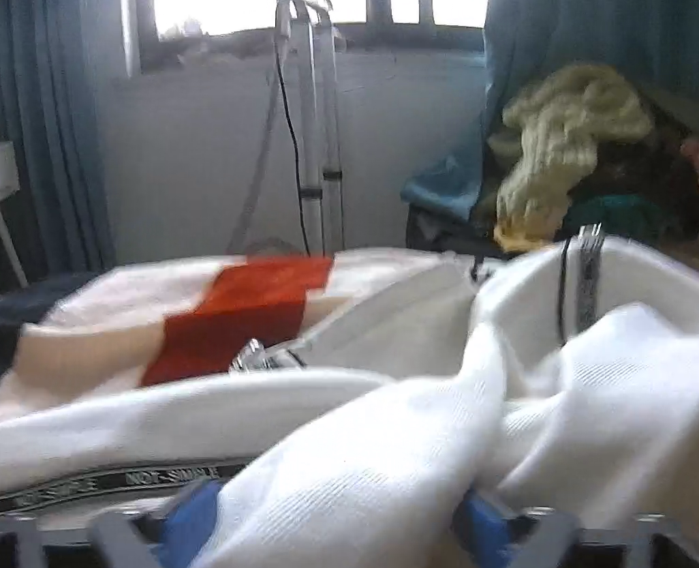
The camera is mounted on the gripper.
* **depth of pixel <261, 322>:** 34 centimetres
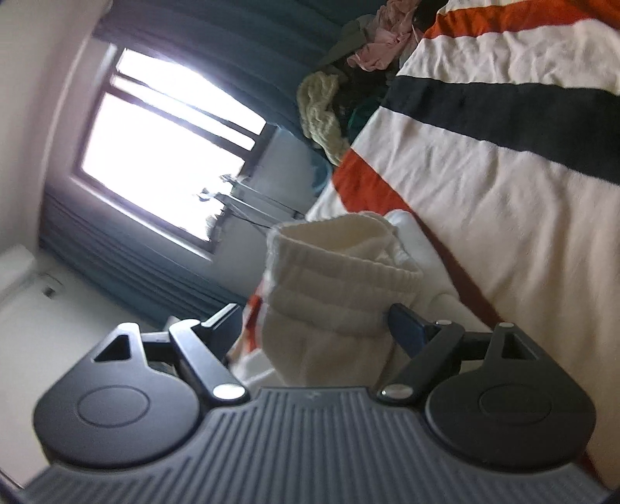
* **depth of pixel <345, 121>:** 122 centimetres
